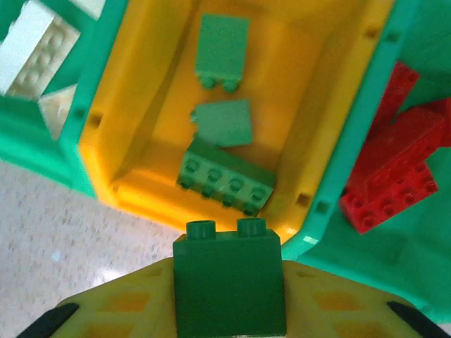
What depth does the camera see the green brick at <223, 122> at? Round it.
8 inches
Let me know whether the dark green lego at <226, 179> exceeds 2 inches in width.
nope
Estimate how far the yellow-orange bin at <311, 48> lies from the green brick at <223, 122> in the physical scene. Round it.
3 inches
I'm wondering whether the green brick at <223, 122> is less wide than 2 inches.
yep
